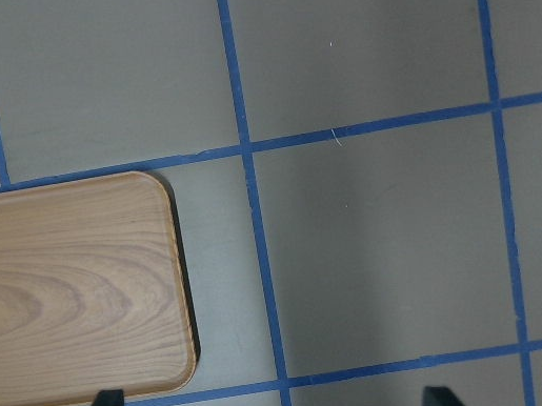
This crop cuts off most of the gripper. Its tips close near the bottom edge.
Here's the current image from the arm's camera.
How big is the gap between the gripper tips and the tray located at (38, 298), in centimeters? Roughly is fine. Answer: About 40 cm.
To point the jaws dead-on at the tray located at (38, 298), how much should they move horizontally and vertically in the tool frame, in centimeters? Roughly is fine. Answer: Left: 21 cm / down: 5 cm.
